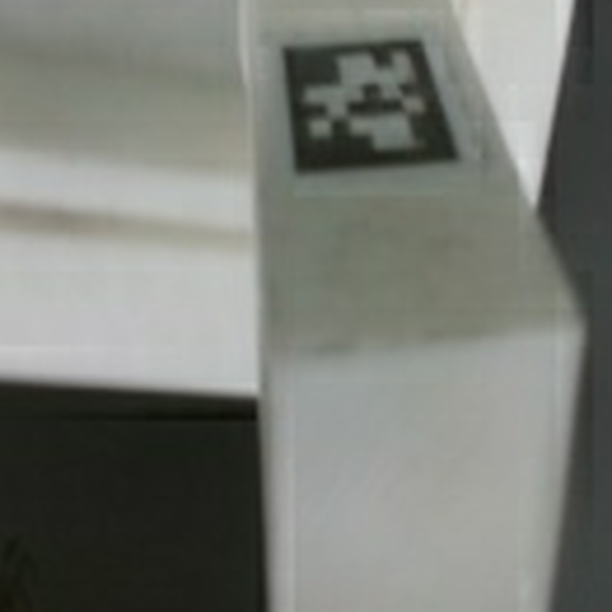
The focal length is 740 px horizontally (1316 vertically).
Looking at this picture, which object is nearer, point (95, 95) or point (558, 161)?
point (95, 95)

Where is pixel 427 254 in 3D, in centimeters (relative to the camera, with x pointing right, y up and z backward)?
(1.2, 0.3, -7.3)

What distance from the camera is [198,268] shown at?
6.02 inches

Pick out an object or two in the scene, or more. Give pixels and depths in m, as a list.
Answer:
- panel (7, 133): 0.147 m
- leg (408, 320): 0.068 m

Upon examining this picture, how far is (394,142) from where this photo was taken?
85 millimetres

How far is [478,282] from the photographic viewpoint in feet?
0.23

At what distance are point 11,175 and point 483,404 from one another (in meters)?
0.11

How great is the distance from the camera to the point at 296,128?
0.288ft

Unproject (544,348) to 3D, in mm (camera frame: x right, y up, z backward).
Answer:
(21, -2, -67)

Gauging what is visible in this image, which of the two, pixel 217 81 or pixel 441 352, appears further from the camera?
pixel 217 81

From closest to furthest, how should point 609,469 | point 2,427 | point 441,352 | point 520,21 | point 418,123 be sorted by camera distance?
1. point 441,352
2. point 418,123
3. point 520,21
4. point 2,427
5. point 609,469

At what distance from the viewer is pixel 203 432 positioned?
0.663 ft

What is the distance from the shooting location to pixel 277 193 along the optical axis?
0.08 m

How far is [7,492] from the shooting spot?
0.20 metres

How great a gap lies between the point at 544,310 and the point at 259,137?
3.5 centimetres

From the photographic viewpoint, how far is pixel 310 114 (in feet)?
0.29

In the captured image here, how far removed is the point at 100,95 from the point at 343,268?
0.334 feet
